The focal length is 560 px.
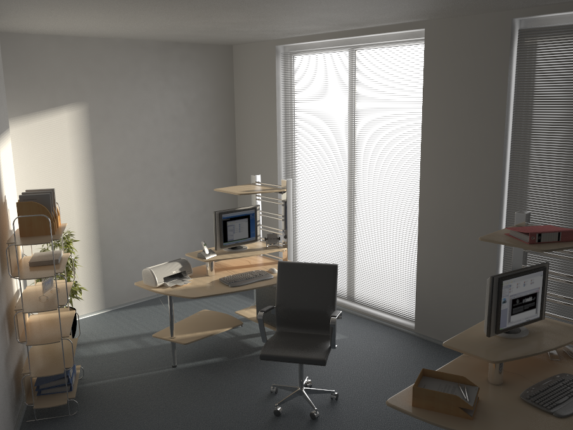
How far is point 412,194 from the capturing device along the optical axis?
18.0 feet

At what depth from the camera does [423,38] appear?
524cm

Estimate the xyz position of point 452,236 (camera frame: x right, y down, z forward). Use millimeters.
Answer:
(1519, 200, 5160)

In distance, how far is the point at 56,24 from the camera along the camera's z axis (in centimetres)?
477

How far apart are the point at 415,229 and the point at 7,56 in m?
4.29

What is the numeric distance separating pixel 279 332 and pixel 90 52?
3.54 meters

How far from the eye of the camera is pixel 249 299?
21.9 ft

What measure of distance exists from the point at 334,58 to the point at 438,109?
141 cm

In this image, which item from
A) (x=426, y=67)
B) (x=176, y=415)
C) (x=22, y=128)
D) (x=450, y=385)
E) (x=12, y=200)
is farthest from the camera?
(x=22, y=128)

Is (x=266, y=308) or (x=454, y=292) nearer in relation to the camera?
(x=266, y=308)

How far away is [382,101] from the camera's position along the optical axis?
558 cm

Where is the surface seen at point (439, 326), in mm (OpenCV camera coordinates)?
(1466, 1072, 5415)

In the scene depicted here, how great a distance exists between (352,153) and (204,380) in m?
2.75

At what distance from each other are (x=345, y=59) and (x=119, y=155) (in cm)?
268

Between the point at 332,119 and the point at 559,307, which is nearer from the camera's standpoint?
the point at 559,307

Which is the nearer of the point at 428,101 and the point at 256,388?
the point at 256,388

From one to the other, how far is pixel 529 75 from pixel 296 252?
3.37m

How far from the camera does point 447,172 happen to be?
5.09 m

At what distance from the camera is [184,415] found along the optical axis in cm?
425

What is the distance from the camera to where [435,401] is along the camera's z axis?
2936 mm

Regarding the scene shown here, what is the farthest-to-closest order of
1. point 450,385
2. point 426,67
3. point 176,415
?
1. point 426,67
2. point 176,415
3. point 450,385

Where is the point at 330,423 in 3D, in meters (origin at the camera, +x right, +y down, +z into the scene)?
(0.32, 1.53, 4.14)

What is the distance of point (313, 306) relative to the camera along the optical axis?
4.43 metres
